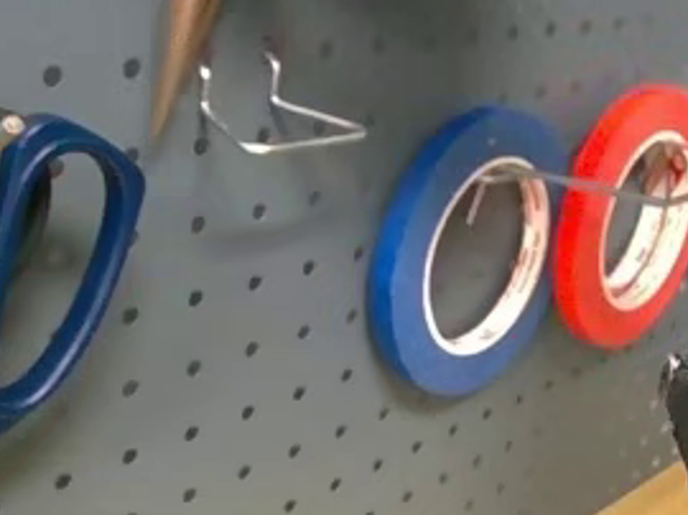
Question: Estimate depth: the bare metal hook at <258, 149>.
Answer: 29.9 cm.

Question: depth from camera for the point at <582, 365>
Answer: 50.3 cm.

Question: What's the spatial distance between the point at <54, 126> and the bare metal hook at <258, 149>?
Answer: 9.7 cm.

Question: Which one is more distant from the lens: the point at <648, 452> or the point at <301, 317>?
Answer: The point at <648, 452>.

